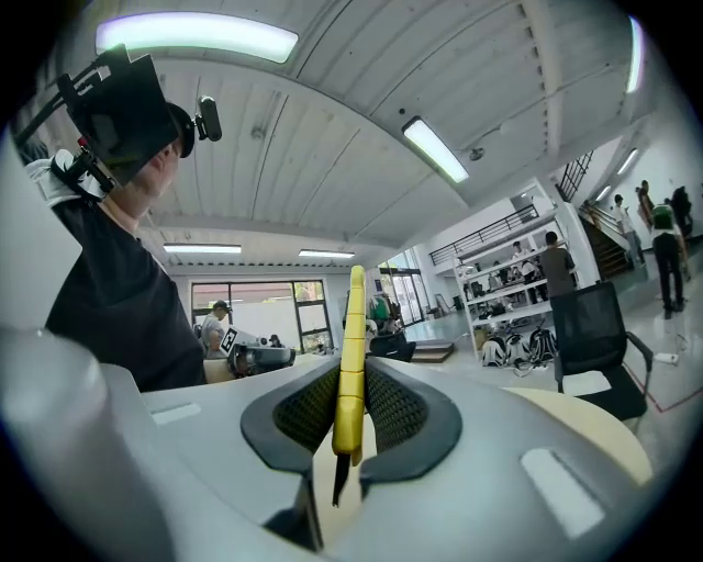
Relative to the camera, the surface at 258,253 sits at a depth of 3.25 meters.
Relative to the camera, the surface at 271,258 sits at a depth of 3.66 meters.
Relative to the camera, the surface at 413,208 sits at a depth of 2.80 meters.
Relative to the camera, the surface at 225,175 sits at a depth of 1.36 meters.
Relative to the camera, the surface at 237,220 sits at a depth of 2.09 meters.
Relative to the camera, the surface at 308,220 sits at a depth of 2.59 meters.
